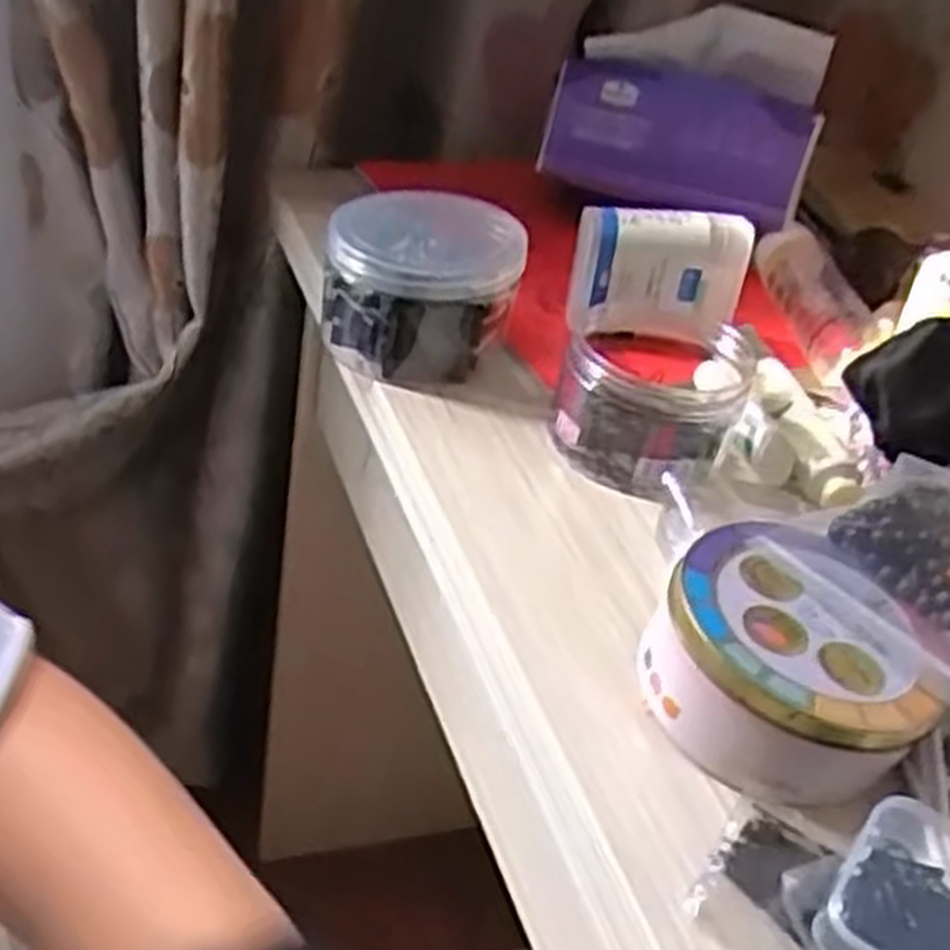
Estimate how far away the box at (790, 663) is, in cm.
36.8
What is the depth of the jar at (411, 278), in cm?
52.9
